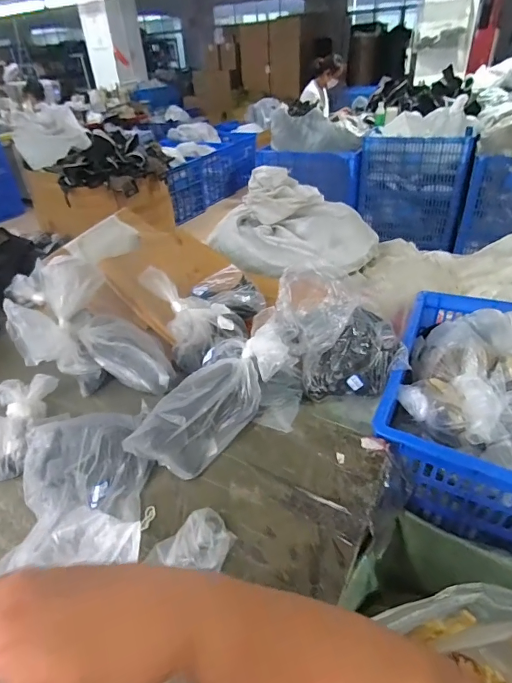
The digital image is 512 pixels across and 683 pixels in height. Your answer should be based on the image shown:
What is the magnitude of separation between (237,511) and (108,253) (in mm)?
684

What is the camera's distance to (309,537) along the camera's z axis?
1.712ft

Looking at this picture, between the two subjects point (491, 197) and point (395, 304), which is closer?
point (395, 304)

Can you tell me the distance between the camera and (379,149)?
2242 millimetres

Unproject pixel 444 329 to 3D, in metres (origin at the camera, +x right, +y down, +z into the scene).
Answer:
(0.412, -0.026, 0.879)

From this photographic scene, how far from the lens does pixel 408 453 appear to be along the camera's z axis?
2.054 feet

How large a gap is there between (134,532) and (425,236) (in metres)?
2.422

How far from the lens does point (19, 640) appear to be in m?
0.170

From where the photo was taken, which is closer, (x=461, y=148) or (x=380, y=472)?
(x=380, y=472)

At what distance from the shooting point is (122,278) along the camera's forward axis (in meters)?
0.811

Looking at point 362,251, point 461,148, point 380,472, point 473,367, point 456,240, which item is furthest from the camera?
point 456,240

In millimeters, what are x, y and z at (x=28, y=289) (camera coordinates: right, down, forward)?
(-566, -130, 1002)

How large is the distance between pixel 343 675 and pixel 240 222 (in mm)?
1252

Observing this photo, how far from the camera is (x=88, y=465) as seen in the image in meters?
0.566

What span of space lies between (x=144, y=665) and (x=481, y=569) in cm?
59.1

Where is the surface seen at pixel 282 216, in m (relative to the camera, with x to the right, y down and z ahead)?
(0.080, -0.375, 1.207)

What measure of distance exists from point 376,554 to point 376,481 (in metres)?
0.110

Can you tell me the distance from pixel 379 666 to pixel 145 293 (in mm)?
727

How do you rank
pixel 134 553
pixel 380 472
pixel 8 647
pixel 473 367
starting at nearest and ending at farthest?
pixel 8 647, pixel 134 553, pixel 380 472, pixel 473 367

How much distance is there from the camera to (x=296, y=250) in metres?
1.241

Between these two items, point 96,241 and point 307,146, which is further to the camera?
point 307,146

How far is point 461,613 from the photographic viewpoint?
58.8 centimetres

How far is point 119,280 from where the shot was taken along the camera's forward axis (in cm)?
80.8
